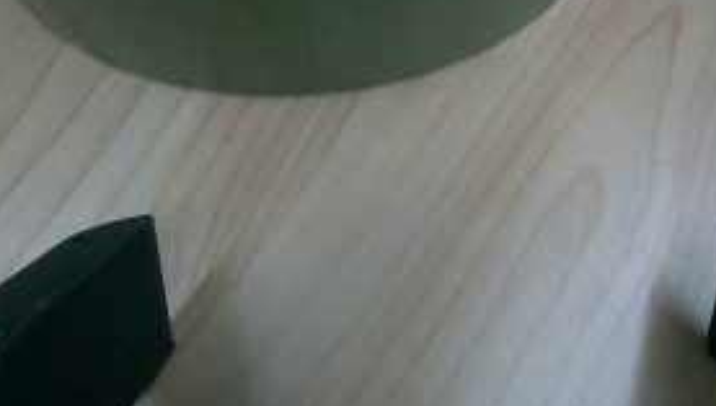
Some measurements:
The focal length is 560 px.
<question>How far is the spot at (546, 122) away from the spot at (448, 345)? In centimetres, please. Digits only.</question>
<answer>5.1</answer>
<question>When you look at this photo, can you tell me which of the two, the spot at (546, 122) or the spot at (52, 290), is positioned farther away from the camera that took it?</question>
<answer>spot at (546, 122)</answer>
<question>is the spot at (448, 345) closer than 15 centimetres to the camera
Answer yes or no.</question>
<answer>Yes</answer>
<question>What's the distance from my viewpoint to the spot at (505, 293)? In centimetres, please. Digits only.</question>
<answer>9.7</answer>
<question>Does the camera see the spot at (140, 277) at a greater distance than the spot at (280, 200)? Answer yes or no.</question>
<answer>No</answer>
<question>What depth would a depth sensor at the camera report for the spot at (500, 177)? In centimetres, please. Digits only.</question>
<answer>10.8</answer>
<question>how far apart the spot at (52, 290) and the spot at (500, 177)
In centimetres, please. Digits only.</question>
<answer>7.7</answer>
